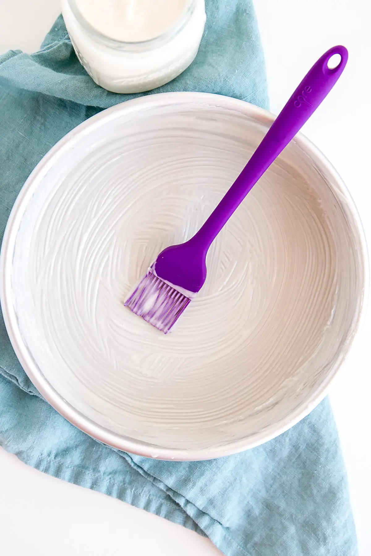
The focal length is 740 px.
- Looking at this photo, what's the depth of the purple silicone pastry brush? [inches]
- Approx. 19.4 inches
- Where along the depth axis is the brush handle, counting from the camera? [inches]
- Approx. 17.0 inches
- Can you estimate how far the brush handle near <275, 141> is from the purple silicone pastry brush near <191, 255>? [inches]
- Approx. 4.0 inches
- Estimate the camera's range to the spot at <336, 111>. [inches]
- Approx. 20.5 inches
